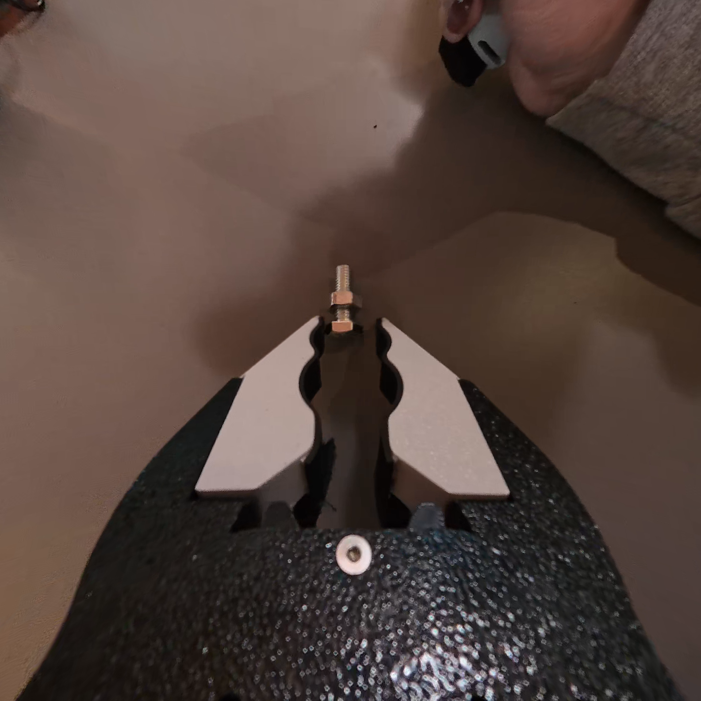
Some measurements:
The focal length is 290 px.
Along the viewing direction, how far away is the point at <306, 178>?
Relative to the camera, the point at <306, 178> sits at a depth of 177 mm.

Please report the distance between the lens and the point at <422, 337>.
The estimated depth of the point at <422, 337> from the camera is 153 mm.

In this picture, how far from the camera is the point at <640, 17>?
The camera sees the point at <640, 17> at a depth of 107 mm.

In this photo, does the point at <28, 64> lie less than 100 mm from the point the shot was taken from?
no

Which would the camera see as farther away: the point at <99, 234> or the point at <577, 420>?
Of the two, the point at <99, 234> and the point at <577, 420>, the farther is the point at <99, 234>.

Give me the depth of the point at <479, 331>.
Looking through the camera, the point at <479, 331> is about 151 mm away.

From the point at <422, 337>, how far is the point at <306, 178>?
A straight line from the point at <422, 337> to the point at <306, 178> would be 119 mm long.

